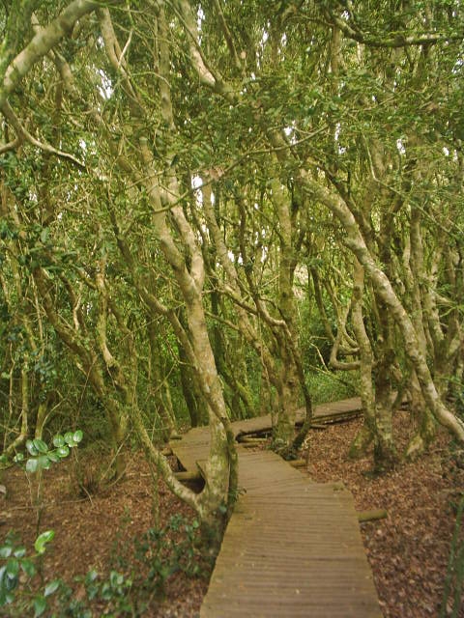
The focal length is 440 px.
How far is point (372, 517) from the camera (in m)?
4.53
